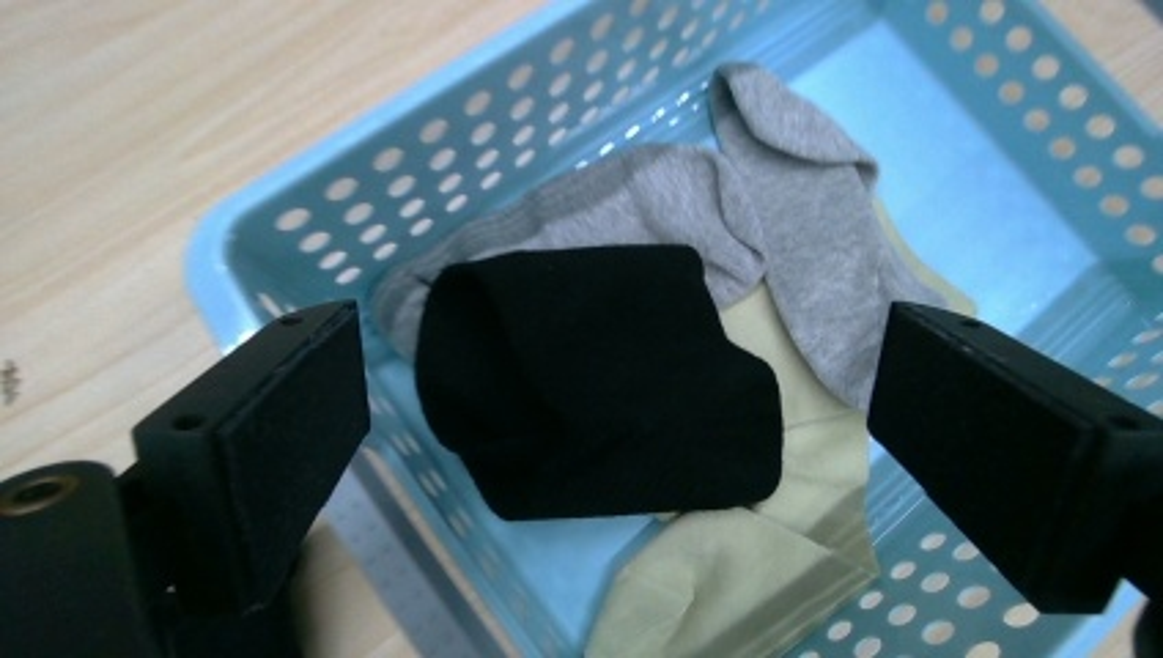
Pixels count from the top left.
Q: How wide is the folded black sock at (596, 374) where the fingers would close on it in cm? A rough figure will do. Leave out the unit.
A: 12
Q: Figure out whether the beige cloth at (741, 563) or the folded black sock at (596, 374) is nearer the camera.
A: folded black sock
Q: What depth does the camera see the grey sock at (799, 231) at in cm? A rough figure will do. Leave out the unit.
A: 23
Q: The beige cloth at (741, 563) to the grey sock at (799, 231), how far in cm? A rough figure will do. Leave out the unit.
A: 12
